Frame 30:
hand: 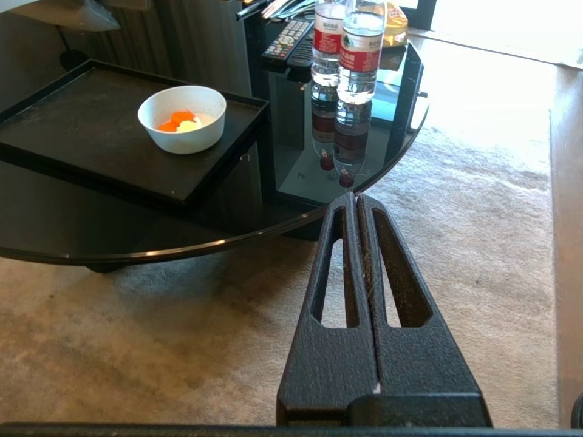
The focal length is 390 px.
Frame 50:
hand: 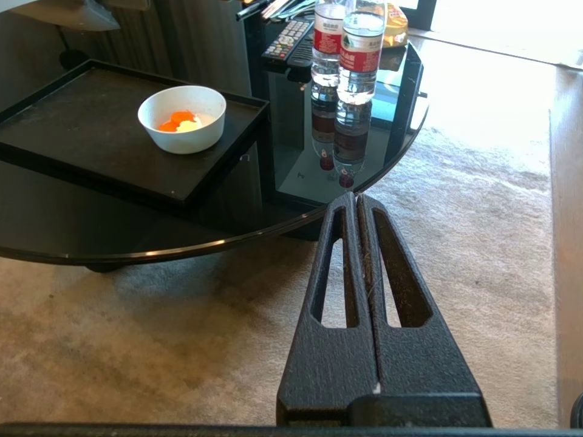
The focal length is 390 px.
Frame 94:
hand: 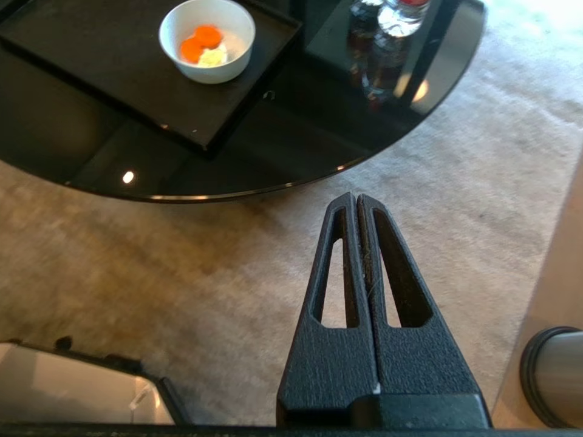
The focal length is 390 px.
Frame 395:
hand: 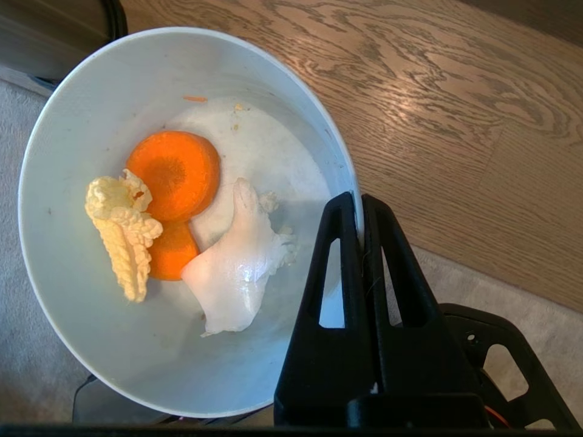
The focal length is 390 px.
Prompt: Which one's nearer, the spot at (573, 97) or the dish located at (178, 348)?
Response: The closer one is the dish located at (178, 348).

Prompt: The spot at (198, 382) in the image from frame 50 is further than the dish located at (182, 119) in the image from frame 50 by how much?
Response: 17.4 centimeters more distance.

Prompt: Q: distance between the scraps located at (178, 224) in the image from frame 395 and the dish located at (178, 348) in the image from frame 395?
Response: Around 4.9 centimeters.

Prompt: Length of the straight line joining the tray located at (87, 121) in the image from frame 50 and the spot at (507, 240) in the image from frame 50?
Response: 100.8 centimeters

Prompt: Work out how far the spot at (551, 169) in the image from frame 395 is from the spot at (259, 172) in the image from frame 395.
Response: 71.2 centimeters or so.

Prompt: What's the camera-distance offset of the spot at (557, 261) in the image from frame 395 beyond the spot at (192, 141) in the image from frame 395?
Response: Around 53.4 centimeters, I think.

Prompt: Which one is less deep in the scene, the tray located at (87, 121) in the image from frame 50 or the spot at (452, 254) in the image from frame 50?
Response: The tray located at (87, 121) in the image from frame 50 is nearer.

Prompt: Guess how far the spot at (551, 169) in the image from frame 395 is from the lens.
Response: It's 67.1 centimeters away.

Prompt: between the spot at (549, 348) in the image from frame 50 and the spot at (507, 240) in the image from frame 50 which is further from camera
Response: The spot at (507, 240) in the image from frame 50 sits farther back.

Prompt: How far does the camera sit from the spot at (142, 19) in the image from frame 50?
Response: I'd say 89.3 centimeters.

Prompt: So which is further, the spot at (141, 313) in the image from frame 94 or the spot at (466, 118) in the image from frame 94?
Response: I'd go with the spot at (466, 118) in the image from frame 94.

